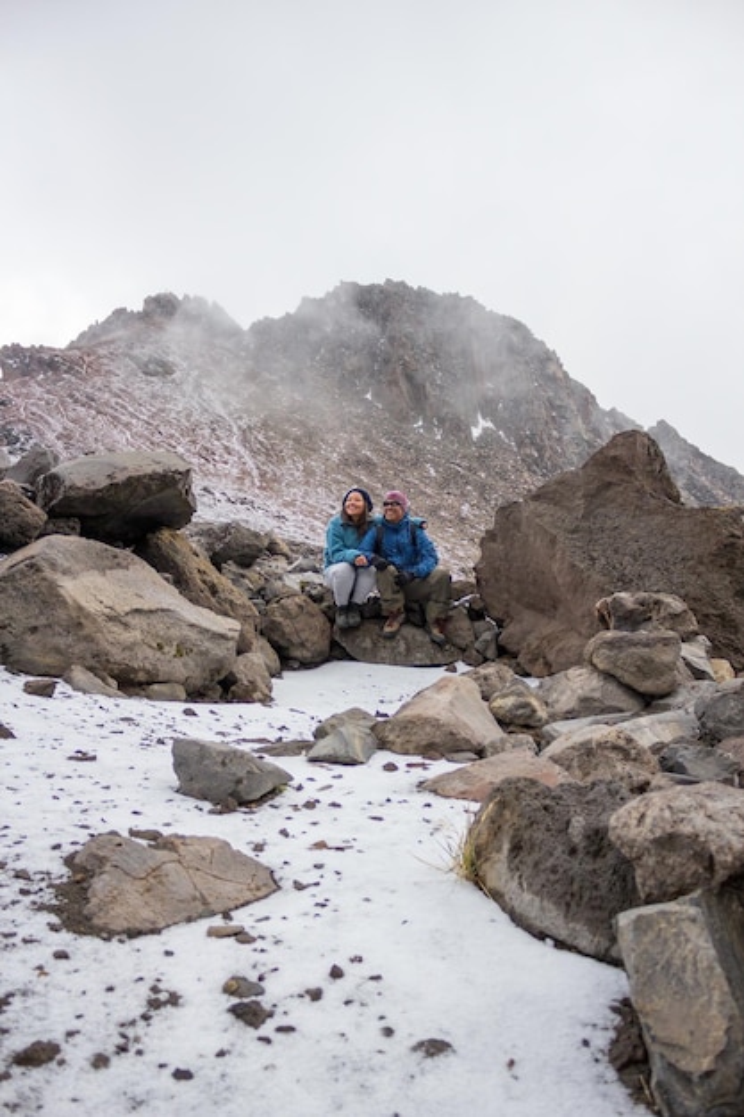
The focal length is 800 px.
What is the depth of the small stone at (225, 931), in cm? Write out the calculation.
Edge pixels: (206, 932), (244, 928)
Actual size: about 13.4 cm
Size in the image = sqrt((244 - 206)^2 + (932 - 928)^2) = 38 px
Depth = focal length * actual size / size in the image = 800 * 13.4 / 38 = 282.1 cm
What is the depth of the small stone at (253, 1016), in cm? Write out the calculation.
Edge pixels: (231, 1004), (260, 1027)
Actual size: about 10.9 cm
Size in the image = sqrt((260 - 231)^2 + (1027 - 1004)^2) = 37 px
Depth = focal length * actual size / size in the image = 800 * 10.9 / 37 = 235.7 cm
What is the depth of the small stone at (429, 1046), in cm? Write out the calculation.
Edge pixels: (413, 1052), (450, 1042)
Actual size: about 10.9 cm
Size in the image = sqrt((450 - 413)^2 + (1052 - 1042)^2) = 38 px
Depth = focal length * actual size / size in the image = 800 * 10.9 / 38 = 229.5 cm
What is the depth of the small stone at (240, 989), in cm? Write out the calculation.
Edge pixels: (222, 988), (264, 990)
Actual size: about 13.1 cm
Size in the image = sqrt((264 - 222)^2 + (990 - 988)^2) = 42 px
Depth = focal length * actual size / size in the image = 800 * 13.1 / 42 = 249.5 cm
